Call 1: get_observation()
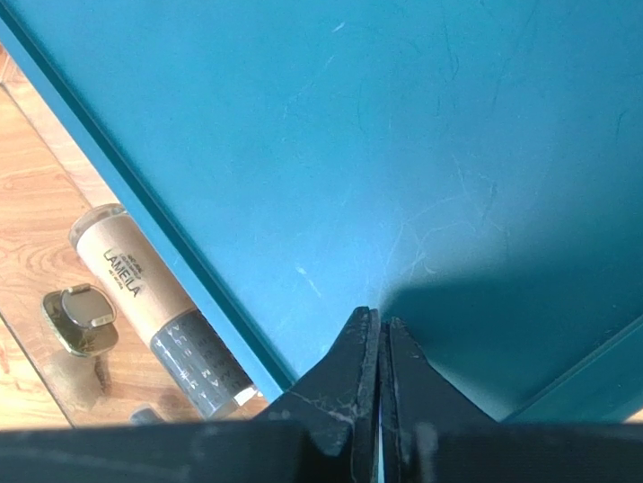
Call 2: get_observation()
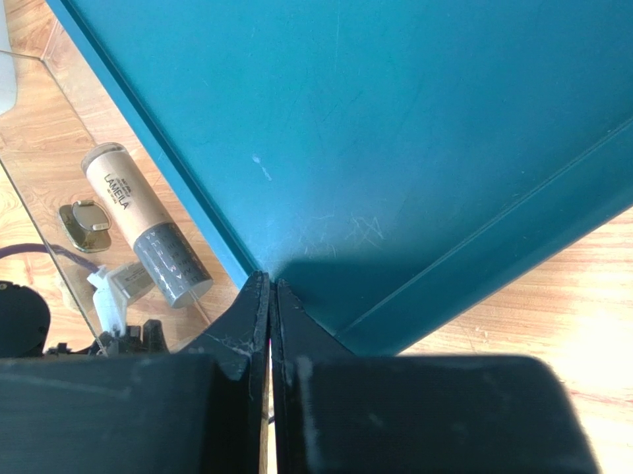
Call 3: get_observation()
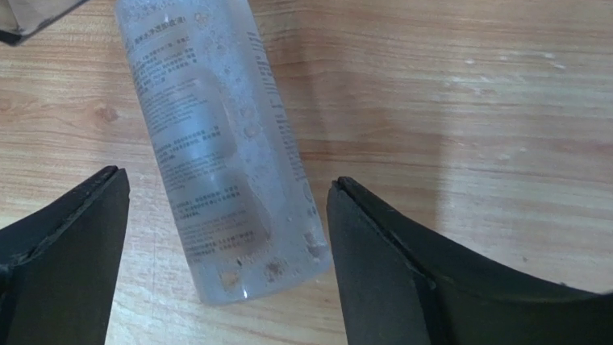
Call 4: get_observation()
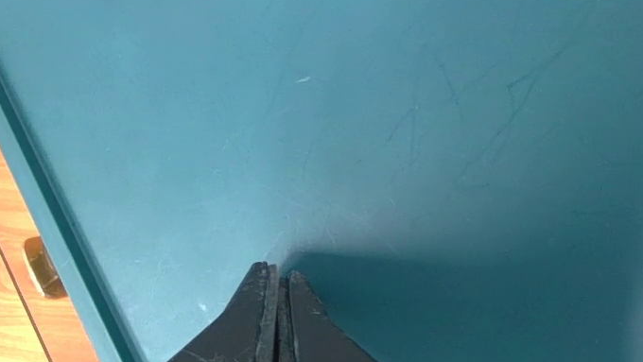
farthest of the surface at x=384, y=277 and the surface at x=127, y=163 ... surface at x=127, y=163
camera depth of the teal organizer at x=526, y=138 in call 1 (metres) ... 0.12
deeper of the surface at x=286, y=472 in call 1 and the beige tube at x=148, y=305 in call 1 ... beige tube at x=148, y=305 in call 1
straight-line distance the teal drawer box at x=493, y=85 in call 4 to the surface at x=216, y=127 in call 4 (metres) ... 0.07
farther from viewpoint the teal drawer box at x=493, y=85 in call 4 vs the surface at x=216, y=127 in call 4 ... surface at x=216, y=127 in call 4
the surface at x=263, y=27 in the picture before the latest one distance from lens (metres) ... 0.17
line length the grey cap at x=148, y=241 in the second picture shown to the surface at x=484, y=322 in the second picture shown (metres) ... 0.21
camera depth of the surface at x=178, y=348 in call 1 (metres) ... 0.27
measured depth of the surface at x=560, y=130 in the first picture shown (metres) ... 0.12
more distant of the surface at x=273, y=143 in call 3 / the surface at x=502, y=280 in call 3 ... surface at x=273, y=143 in call 3
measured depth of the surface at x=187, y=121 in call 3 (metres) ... 0.14
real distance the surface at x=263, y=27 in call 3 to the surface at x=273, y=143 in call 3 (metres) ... 0.05
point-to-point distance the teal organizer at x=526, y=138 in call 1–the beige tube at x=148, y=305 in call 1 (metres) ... 0.21
